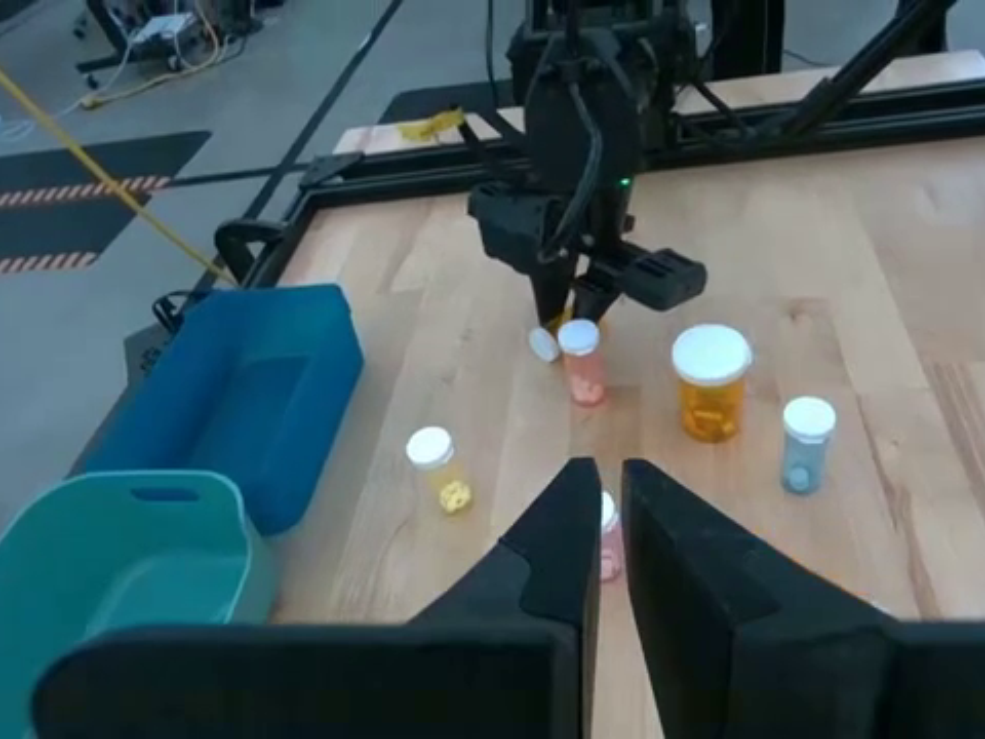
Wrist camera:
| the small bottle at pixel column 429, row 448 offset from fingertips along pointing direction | 25.1 cm |
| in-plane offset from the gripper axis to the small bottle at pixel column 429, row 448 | 8.1 cm to the left; 11.6 cm down |
